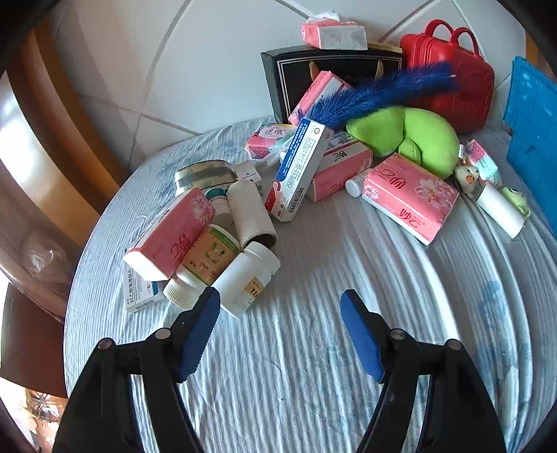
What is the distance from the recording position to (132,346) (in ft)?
0.205

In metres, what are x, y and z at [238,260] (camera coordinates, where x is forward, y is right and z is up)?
(0.221, -0.041, -0.025)

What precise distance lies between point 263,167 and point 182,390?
339 millimetres

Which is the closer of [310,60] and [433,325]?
[433,325]

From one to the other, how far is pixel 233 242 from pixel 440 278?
0.841 ft

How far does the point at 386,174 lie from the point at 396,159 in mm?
42

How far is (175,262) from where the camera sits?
0.218m

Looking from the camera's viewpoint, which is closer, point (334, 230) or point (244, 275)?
point (244, 275)

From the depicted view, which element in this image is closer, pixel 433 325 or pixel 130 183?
pixel 433 325

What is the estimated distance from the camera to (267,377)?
188mm

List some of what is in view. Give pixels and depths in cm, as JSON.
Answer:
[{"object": "white bottle", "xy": [246, 278], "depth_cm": 21.3}]

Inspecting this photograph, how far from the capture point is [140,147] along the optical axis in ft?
1.658

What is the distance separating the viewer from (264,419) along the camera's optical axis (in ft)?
0.526

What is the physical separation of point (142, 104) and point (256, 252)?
0.525m

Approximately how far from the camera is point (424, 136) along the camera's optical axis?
246 mm

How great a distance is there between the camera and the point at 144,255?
0.190m

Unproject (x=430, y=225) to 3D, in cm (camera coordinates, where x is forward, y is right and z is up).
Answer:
(20.3, 17.5, 1.2)

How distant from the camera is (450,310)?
0.175 metres
